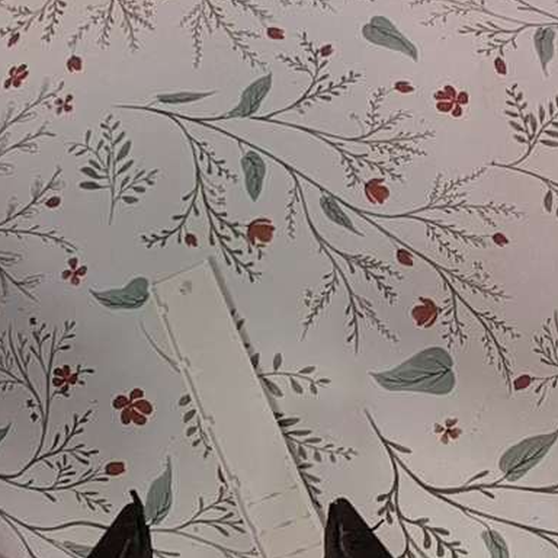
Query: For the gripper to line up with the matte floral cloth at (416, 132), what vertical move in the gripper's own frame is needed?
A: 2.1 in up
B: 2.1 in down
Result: A
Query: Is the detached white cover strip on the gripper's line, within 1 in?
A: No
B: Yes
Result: A
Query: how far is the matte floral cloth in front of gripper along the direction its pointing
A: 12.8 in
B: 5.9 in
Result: B
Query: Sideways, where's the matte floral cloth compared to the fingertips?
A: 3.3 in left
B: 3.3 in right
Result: B
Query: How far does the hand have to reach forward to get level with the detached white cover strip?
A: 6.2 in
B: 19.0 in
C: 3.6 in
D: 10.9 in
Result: C
